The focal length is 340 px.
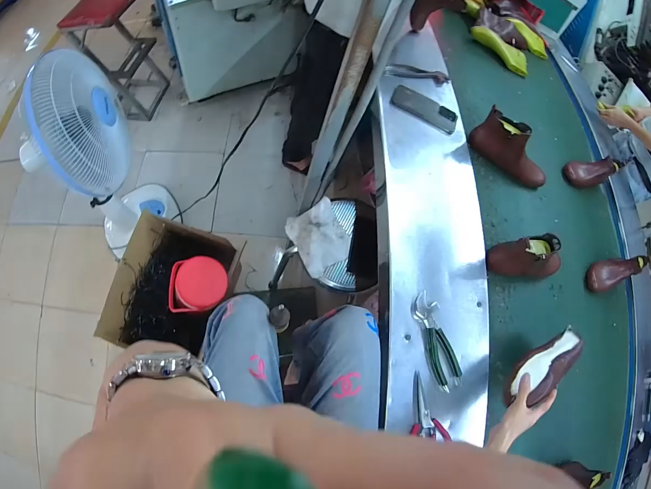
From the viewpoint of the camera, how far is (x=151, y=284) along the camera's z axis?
100.0 centimetres

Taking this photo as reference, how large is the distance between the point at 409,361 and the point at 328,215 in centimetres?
48.0

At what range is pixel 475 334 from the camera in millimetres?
608

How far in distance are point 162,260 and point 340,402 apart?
811 mm

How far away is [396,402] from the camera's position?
543 mm

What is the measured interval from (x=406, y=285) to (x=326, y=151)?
32.5 cm

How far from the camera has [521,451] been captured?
515 mm

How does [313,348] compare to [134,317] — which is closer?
[313,348]

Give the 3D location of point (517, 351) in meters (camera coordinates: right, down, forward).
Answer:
(0.442, 0.228, 0.642)

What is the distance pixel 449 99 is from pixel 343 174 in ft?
2.439

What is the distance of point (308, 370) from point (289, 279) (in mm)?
830

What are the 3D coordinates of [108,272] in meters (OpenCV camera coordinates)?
(-0.923, 0.102, 1.214)

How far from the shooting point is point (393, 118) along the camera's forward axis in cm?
73.8

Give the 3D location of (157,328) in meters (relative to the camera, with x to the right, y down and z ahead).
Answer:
(-0.538, 0.263, 0.955)

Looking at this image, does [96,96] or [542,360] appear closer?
[542,360]

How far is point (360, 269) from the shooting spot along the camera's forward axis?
913 millimetres

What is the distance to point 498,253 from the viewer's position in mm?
668

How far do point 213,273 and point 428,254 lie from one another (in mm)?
564

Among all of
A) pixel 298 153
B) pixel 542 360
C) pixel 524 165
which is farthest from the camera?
pixel 298 153

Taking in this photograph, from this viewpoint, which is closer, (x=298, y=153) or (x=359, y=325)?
(x=359, y=325)

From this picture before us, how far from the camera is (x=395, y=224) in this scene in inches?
25.59

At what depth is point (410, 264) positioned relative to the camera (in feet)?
2.068

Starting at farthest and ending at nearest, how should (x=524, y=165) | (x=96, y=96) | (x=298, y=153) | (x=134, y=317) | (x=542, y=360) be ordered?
(x=298, y=153) > (x=134, y=317) > (x=524, y=165) > (x=96, y=96) > (x=542, y=360)
